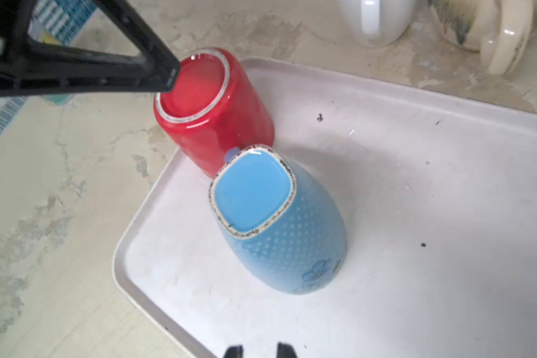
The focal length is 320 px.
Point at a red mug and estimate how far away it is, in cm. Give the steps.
Position in the image: (213, 115)
Opposite edges: (169, 135), (253, 87)
Size in the image = sqrt((253 - 169)^2 + (135 - 87)^2) = 97 px
True size: about 8.1 cm
Depth = focal length * true size / size in the image = 320 * 8.1 / 97 = 26.7 cm
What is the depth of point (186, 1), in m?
0.484
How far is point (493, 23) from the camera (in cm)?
22.5
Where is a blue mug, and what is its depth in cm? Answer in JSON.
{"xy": [275, 210], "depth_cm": 18.6}
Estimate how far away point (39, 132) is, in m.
0.485
